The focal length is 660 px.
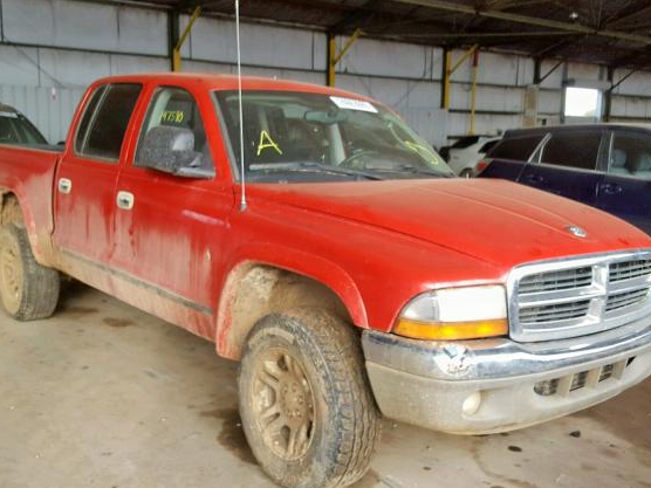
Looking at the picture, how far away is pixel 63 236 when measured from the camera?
4242mm

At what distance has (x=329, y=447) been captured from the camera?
252cm

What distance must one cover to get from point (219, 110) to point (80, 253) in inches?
57.6

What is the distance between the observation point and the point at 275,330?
8.84 feet

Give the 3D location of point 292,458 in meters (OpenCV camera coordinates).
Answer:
(-0.14, 0.88, 2.73)

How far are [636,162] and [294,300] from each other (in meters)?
5.08

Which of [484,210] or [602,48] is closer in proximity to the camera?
[484,210]

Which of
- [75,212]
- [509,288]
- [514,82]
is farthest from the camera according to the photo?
[514,82]

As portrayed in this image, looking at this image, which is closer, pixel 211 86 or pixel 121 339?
pixel 211 86

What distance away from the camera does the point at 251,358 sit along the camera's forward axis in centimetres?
286

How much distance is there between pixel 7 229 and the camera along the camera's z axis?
488cm

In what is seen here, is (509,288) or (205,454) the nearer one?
(509,288)

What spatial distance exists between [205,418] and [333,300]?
3.84 ft

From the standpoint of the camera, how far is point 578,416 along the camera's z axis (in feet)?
12.0

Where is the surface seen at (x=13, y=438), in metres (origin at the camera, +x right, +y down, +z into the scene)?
(-1.51, 0.94, 3.21)

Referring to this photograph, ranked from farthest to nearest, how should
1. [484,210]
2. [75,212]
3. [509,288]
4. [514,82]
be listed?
[514,82], [75,212], [484,210], [509,288]

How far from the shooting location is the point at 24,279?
15.5 feet

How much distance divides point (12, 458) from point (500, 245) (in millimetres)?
2367

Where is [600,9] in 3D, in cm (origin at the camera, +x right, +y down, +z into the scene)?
(754, -643, 1814)

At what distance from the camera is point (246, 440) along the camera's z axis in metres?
3.20

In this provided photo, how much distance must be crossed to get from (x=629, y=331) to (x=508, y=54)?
2155cm

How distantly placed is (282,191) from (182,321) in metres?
0.94

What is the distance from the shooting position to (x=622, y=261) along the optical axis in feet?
8.69
